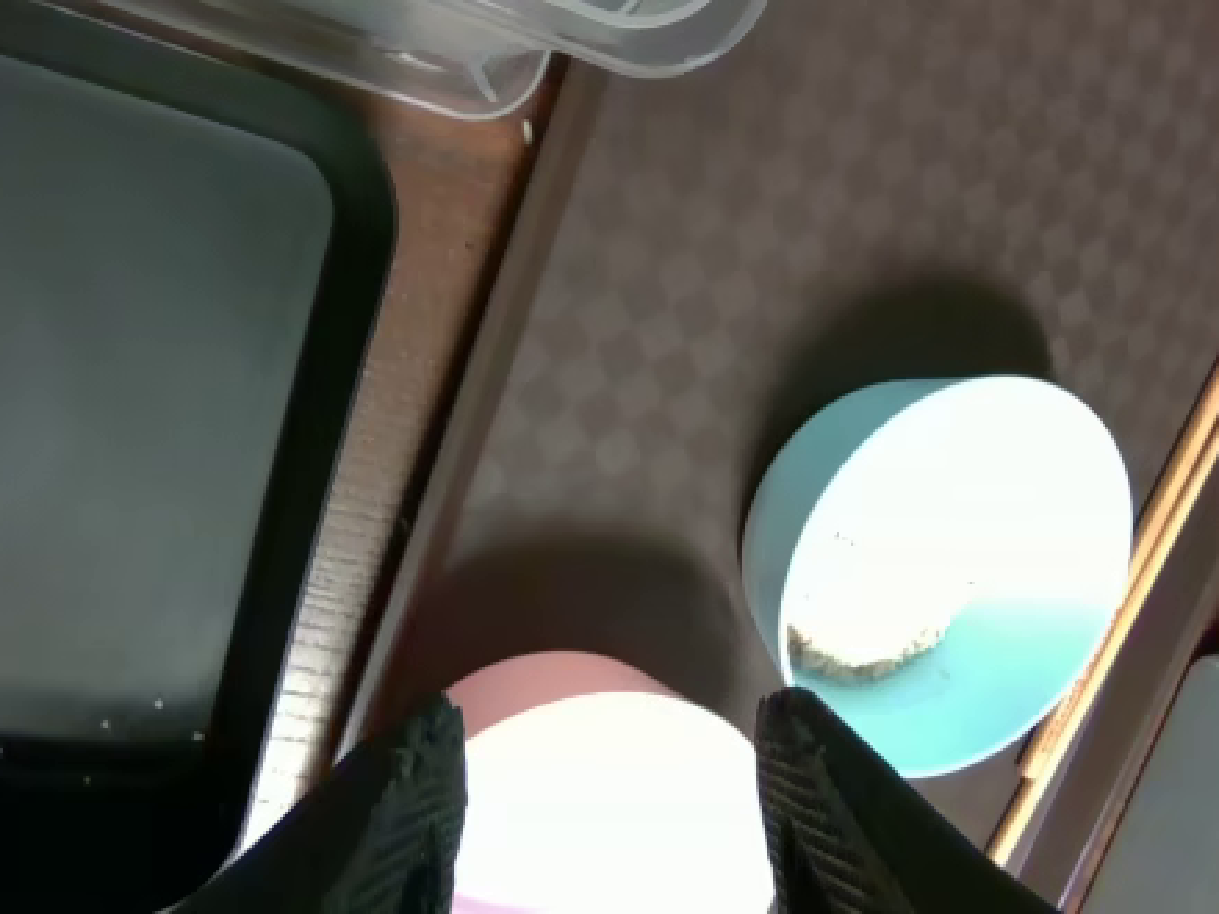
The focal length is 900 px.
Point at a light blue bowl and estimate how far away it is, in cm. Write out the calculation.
Position in the image: (962, 472)
Edge pixels: (799, 429), (1085, 665)
Apparent size = √((1085 − 799)² + (665 − 429)²) = 371 px
Real size ≈ 11.7 cm
Distance = focal length × real size ÷ apparent size = 900 × 11.7 ÷ 371 = 28.4 cm
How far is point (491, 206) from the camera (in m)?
0.228
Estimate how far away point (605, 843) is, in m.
0.238
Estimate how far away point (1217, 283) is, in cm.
32.2
